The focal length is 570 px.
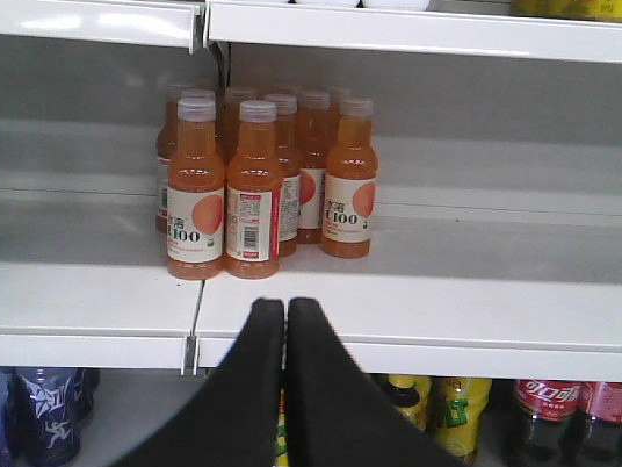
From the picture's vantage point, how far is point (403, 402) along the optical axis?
0.68m

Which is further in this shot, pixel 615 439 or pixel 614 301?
pixel 615 439

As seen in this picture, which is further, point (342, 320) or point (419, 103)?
point (419, 103)

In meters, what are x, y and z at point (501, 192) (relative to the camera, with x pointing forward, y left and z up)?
(0.896, -0.292, 0.064)

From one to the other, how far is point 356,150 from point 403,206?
0.730ft

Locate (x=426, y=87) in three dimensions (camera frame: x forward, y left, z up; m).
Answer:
(0.826, -0.166, 0.211)

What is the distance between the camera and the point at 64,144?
2.666 ft

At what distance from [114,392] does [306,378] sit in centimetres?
91.6

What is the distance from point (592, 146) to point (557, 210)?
10.8cm

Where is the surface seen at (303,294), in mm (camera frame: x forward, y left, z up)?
(638, 9, -67)

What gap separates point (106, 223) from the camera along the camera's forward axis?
0.78m

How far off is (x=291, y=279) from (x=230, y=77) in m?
0.33

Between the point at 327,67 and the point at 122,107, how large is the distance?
0.979 feet

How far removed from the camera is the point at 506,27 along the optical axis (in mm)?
450

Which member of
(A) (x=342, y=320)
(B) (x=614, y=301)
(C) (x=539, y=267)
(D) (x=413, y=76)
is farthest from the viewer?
(D) (x=413, y=76)

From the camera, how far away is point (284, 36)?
43.9cm

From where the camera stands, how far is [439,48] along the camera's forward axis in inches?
17.75

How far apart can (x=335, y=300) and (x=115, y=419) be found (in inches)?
17.39

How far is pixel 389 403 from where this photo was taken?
82 mm

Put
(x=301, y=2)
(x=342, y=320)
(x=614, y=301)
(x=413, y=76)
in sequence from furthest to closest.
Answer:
(x=413, y=76) > (x=614, y=301) > (x=342, y=320) > (x=301, y=2)

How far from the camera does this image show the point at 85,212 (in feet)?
2.65

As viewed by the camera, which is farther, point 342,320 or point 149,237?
point 149,237

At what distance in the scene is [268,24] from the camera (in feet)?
1.43
